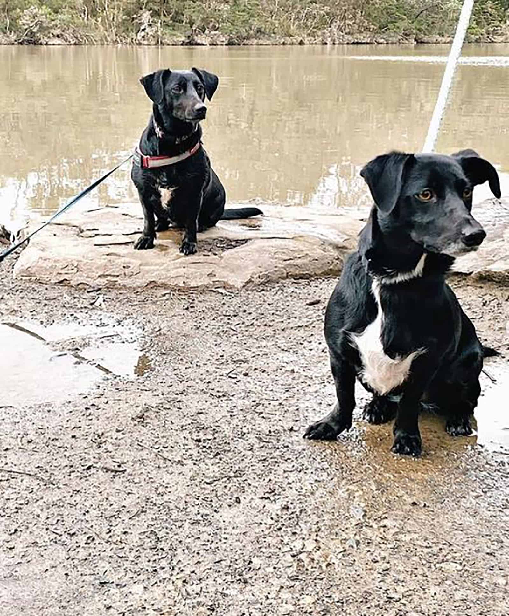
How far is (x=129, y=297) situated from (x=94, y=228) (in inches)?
45.1

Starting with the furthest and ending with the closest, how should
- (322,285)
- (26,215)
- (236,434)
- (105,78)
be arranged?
(105,78), (26,215), (322,285), (236,434)

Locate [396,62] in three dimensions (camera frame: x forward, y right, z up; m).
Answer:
(25.56, 5.12, 8.83)

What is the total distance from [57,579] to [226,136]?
9596 millimetres

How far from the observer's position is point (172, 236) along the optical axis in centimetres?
543

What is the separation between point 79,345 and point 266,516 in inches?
70.5

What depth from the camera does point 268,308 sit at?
4.50 meters

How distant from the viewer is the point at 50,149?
393 inches

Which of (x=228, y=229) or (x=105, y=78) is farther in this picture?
(x=105, y=78)

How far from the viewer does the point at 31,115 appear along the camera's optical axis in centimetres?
1240

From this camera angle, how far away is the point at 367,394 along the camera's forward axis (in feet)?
11.0

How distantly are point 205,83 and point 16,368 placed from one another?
2725 mm

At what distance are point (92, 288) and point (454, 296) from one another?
8.72 feet

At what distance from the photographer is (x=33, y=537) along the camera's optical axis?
235 centimetres

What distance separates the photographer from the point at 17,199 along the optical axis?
25.3ft

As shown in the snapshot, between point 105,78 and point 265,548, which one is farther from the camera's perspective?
point 105,78

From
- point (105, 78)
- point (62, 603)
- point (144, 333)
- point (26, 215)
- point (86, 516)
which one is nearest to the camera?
point (62, 603)

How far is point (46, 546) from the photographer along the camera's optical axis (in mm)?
2309

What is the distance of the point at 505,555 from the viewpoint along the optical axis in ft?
7.59

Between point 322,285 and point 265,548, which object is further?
point 322,285

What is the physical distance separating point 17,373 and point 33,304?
1.00 m

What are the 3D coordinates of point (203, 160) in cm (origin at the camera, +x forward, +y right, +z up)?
(508, -36, 105)

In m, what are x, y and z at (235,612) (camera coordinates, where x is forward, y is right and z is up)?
(2.06, -0.05, -0.88)
